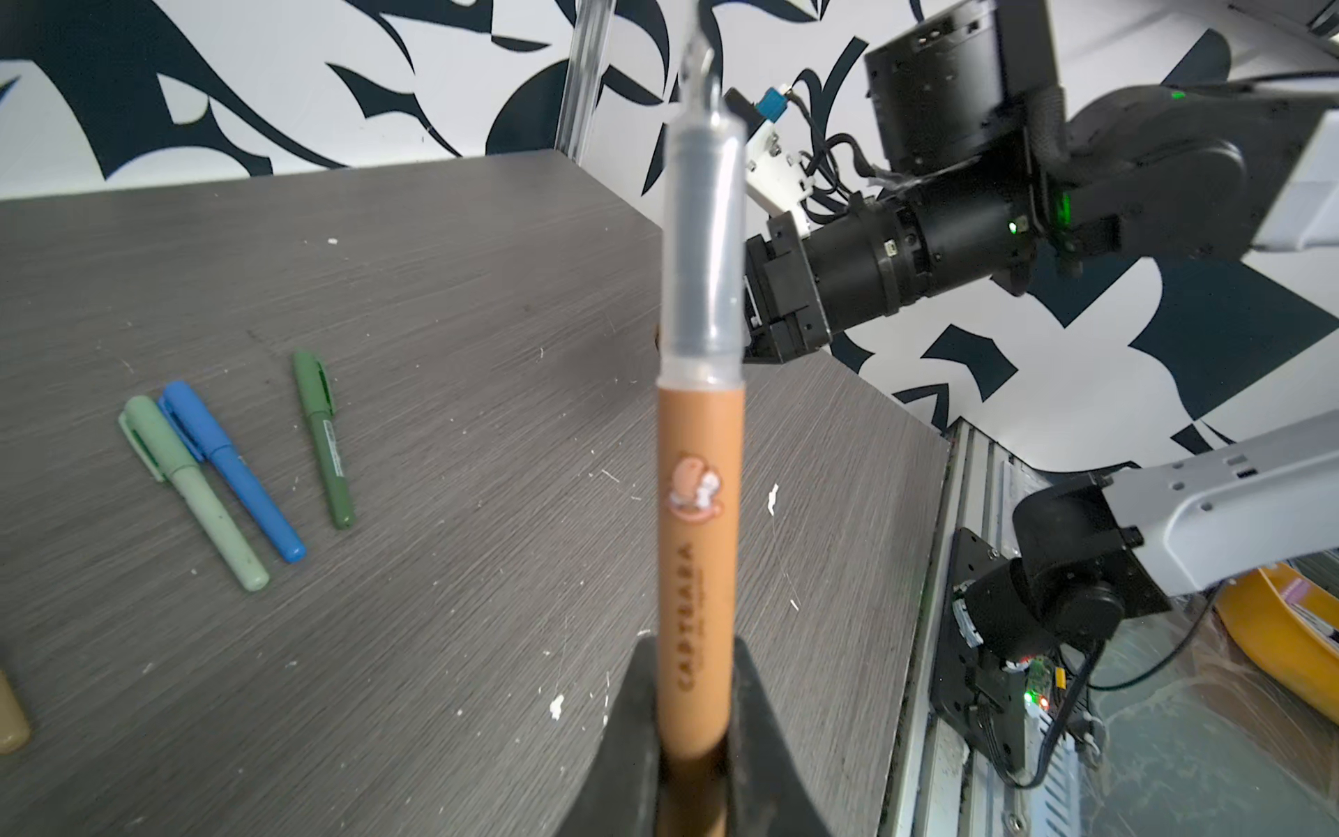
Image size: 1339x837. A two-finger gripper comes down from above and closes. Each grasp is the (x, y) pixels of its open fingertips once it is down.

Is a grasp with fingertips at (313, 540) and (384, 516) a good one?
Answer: No

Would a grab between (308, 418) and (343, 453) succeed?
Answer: No

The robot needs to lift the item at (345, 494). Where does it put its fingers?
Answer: [[291, 443], [357, 429]]

